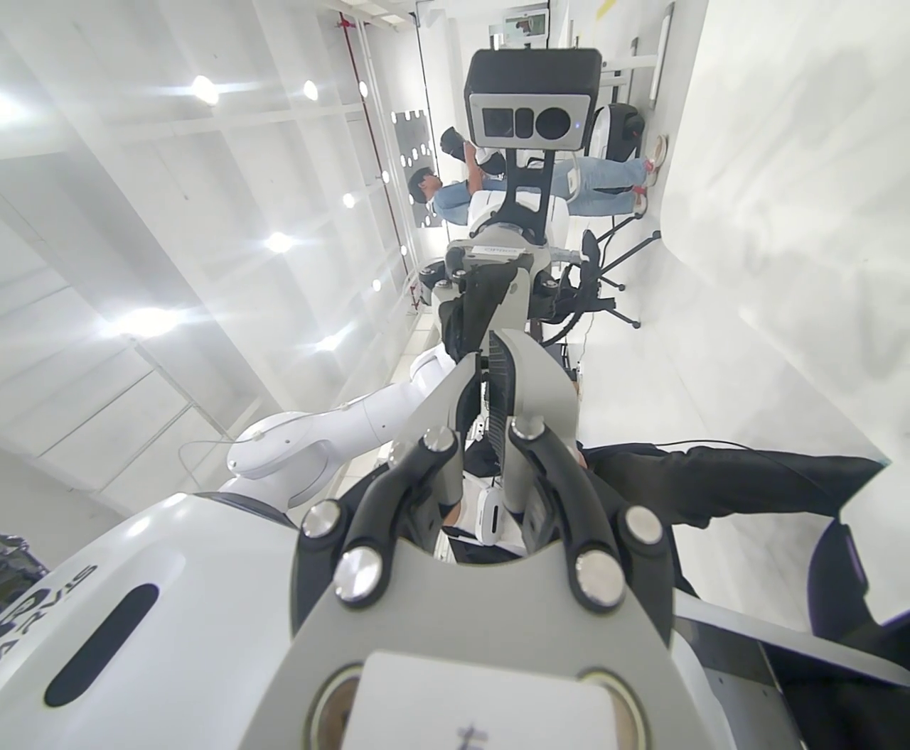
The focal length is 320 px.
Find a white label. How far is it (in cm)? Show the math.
Pixel: (412, 702)
Opposite edges: (355, 700), (610, 700)
Apparent span = 610 - 355 = 255 px
Actual span ≈ 3.5 cm
Depth = focal length * actual span / apparent span = 320 * 3.5 / 255 = 4.4 cm
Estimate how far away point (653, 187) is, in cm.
214.1
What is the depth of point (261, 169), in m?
3.718
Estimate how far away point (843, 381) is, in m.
0.152
